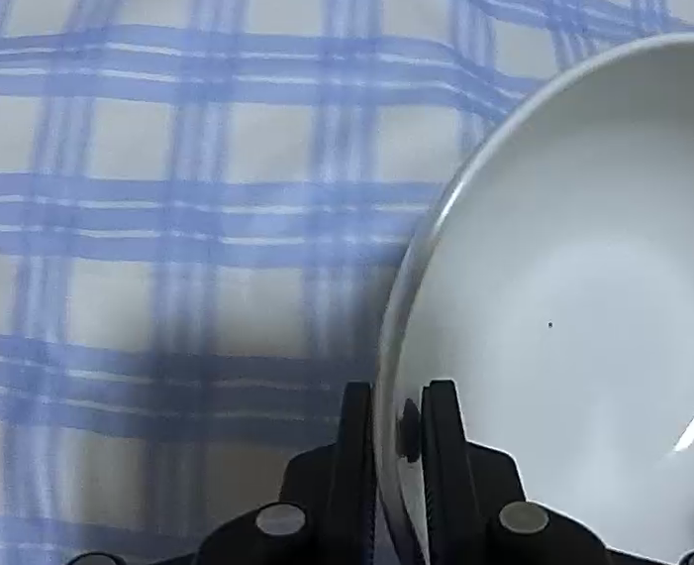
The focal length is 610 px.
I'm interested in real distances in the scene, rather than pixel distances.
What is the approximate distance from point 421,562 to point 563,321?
0.246 feet

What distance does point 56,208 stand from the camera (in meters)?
0.188

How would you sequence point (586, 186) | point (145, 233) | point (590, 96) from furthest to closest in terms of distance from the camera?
point (145, 233) → point (586, 186) → point (590, 96)

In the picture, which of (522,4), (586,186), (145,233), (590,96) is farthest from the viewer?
(522,4)

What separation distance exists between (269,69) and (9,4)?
115mm

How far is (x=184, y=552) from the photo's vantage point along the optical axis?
16.5 centimetres

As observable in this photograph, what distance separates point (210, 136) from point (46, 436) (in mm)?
112

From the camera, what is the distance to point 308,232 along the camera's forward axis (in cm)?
19.5

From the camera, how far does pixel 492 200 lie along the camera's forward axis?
0.398 ft

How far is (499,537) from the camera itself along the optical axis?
7.4 cm

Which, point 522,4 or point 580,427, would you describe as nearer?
point 580,427

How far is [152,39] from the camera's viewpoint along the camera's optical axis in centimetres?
20.3

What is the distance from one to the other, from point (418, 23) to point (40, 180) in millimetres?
148

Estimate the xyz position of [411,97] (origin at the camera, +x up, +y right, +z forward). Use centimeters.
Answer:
(6.4, 2.2, 20.5)

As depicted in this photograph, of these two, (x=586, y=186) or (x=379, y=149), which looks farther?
(x=379, y=149)

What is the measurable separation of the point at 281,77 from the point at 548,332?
126 millimetres

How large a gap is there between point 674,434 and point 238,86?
17.9 centimetres

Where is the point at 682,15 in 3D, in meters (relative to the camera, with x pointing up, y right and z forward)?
(0.132, 0.166, 0.250)

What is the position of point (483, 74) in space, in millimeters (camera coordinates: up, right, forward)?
(78, 51, 217)

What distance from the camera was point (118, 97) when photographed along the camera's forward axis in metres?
0.198

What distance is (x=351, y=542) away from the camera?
7.8 cm

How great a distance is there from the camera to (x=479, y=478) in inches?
3.51

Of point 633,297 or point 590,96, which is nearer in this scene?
point 590,96
